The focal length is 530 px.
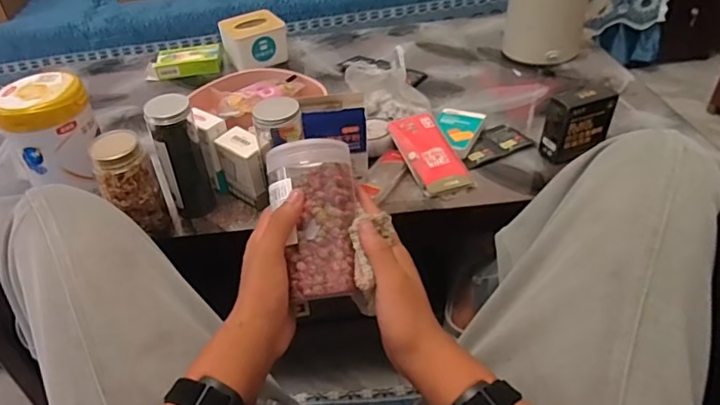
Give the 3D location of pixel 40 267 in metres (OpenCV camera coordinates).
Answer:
(-0.310, 0.063, 0.488)

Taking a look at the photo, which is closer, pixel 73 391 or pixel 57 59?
pixel 73 391

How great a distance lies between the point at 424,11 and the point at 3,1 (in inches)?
55.45

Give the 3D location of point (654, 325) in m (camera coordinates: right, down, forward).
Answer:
(0.240, 0.101, 0.459)

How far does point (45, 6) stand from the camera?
1.794 metres

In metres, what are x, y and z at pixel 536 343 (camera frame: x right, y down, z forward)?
(0.155, 0.125, 0.487)

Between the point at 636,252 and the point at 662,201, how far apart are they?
0.057m

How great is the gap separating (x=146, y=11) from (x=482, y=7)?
3.588 feet

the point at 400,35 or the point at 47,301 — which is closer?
the point at 47,301

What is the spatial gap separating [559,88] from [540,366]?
0.731m

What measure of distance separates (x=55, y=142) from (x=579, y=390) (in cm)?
72.5

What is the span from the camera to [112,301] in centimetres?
46.1

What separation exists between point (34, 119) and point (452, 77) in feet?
2.522

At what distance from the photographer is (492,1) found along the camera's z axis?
1726 mm

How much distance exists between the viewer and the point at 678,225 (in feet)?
1.638

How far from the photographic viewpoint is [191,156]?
74.7cm

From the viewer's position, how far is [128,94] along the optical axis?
1124 mm

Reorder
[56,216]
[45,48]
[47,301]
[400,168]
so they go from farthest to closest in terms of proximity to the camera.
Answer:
[45,48]
[400,168]
[56,216]
[47,301]

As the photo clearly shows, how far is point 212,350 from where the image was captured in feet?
1.334

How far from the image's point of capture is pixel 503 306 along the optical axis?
53.1 centimetres

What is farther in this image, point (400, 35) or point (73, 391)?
point (400, 35)

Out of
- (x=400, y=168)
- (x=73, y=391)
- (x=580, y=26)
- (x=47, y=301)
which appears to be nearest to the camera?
(x=73, y=391)

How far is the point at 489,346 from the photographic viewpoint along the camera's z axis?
1.680 feet
